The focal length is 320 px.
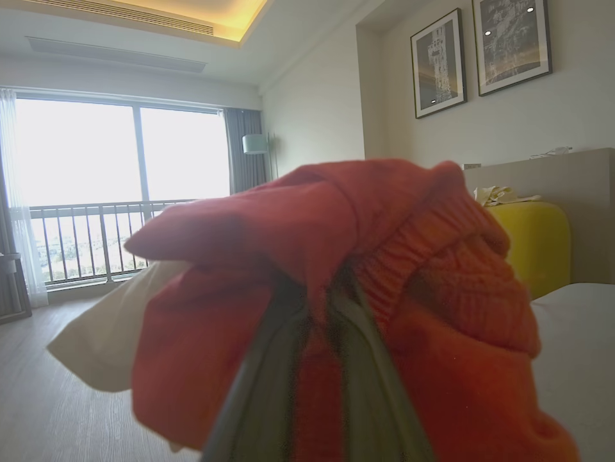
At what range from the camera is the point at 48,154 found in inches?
113.91

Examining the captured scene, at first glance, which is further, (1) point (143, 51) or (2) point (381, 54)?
(1) point (143, 51)

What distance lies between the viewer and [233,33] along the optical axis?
2.468 metres

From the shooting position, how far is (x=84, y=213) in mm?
3044

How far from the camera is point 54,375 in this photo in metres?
1.502

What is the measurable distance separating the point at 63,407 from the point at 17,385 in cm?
40.2

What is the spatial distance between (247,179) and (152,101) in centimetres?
113.9

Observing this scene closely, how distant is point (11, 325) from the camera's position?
2.320 meters

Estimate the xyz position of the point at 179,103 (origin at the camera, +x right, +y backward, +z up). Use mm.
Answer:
(-1255, -3089, 1246)

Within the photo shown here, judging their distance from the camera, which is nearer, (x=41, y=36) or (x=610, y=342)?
(x=610, y=342)

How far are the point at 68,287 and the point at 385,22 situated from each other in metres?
3.401

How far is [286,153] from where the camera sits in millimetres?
3049

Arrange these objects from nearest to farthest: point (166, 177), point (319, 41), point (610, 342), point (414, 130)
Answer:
1. point (610, 342)
2. point (414, 130)
3. point (319, 41)
4. point (166, 177)

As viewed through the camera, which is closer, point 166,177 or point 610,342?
point 610,342

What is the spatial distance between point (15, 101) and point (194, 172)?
5.185 ft

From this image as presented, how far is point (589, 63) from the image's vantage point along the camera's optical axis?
121.8cm

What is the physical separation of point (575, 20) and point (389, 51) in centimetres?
113.1

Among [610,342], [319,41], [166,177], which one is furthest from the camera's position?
[166,177]

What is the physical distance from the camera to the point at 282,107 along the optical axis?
2991mm

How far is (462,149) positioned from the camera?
1.778 m

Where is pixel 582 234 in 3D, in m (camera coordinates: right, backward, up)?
(1.114, -1.181, -0.016)

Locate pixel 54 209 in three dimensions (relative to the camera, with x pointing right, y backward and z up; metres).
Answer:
(-2.312, -2.935, 0.197)

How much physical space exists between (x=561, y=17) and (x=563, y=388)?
1634 mm
